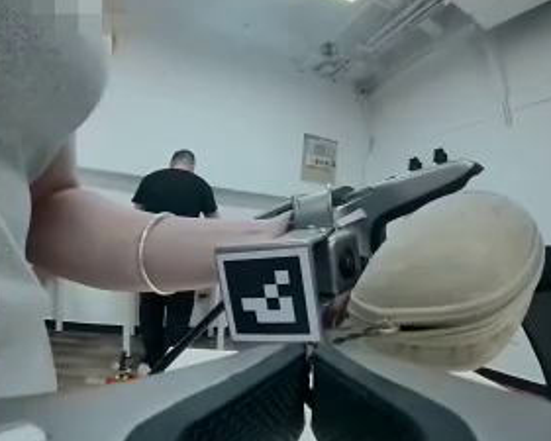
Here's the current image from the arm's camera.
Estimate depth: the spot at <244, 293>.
0.5ft
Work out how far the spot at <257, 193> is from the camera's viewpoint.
9.7ft
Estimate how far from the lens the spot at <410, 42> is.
8.3ft
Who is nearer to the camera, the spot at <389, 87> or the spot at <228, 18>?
the spot at <228, 18>
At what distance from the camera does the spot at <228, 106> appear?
9.6ft
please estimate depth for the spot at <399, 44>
8.6ft
